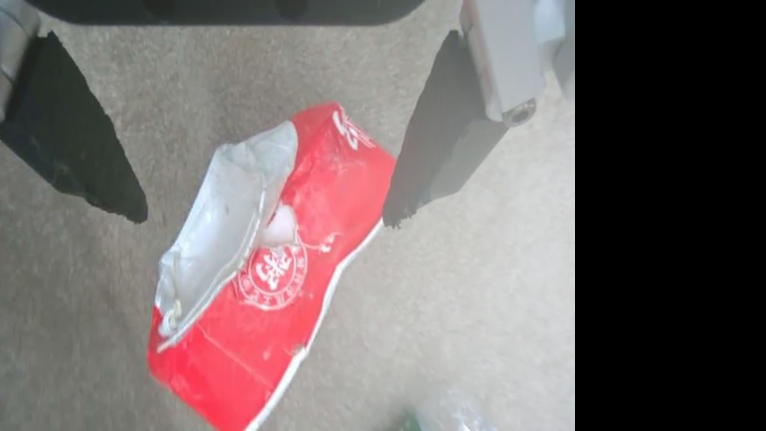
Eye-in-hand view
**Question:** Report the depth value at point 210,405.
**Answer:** 0.172 metres

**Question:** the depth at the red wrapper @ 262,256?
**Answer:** 0.165 metres

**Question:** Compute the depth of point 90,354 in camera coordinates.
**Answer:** 0.204 metres

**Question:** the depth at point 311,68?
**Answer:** 0.190 metres

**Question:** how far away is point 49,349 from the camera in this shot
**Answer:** 0.202 metres

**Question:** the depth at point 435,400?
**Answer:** 0.219 metres

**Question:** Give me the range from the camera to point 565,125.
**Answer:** 0.202 metres

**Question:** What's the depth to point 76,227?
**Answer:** 0.194 metres

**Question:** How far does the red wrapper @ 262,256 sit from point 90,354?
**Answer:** 0.142 metres

